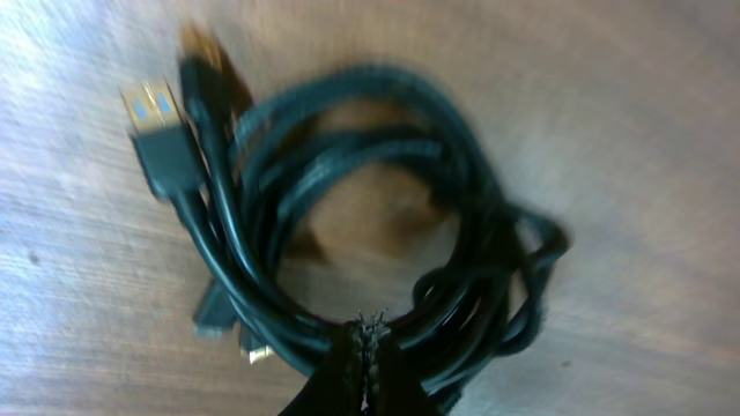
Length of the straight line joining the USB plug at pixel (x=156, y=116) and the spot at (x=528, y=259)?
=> 4.8 inches
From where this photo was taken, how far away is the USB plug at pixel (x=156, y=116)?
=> 3.9 inches
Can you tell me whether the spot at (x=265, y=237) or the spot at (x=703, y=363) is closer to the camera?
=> the spot at (x=265, y=237)
